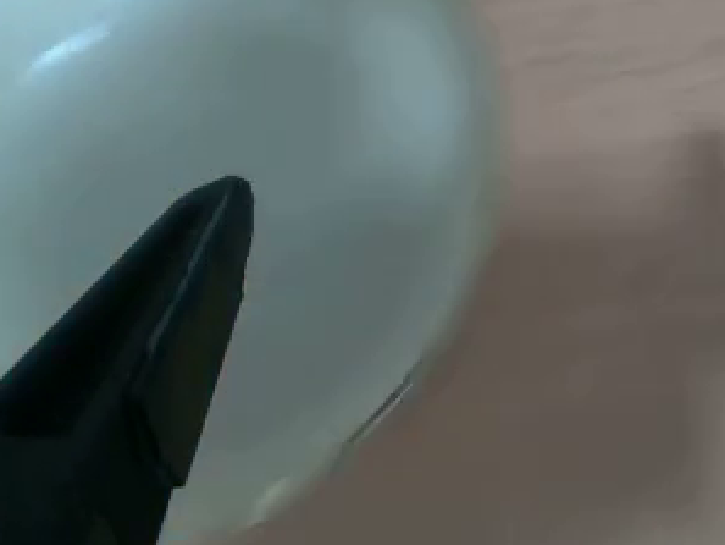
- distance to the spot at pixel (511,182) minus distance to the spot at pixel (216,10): -3.2 centimetres
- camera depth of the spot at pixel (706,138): 16.7 centimetres
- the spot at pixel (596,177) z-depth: 17.2 centimetres
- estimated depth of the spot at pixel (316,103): 19.8 centimetres
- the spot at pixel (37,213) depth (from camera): 20.6 centimetres
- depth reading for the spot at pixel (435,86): 18.1 centimetres
